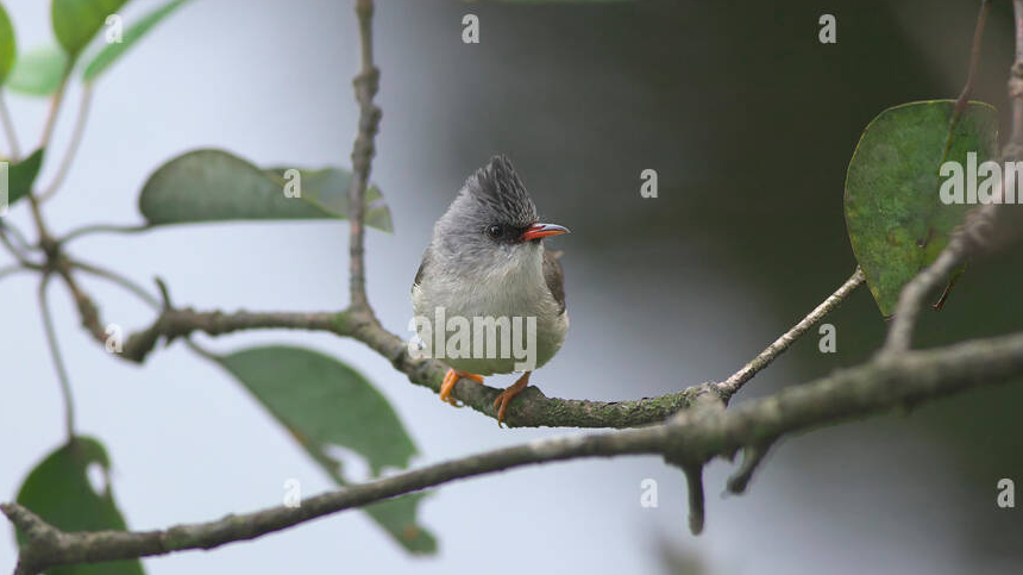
I'd like to know the width of the small grey bird. Report lengths in cm. Answer in a sentence.
Edge to edge, the small grey bird spans 5.5 cm.
Determine the length of the green leaf near (236, 193). Report lengths in cm. Answer in a sentence.
Lengthwise, the green leaf near (236, 193) comes in at around 7.0 cm.
Estimate depth: the green leaf near (236, 193). Report lengths in cm. Answer in a sentence.
The photo places the green leaf near (236, 193) at a depth of 52.3 cm.
Estimate depth: the small grey bird. Report lengths in cm. Answer in a sentence.
The small grey bird has a depth from the camera of 65.7 cm.
